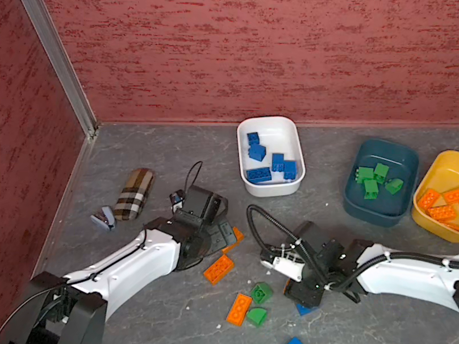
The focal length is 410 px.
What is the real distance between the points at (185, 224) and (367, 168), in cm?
57.4
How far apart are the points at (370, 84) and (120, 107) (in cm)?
73.4
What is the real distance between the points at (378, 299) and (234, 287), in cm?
31.9
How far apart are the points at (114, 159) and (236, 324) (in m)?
0.59
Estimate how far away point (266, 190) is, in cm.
106.8
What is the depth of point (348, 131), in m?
1.23
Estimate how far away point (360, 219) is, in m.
1.03
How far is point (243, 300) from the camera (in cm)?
90.0
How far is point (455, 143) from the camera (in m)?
1.21
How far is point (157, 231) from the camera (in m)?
0.64
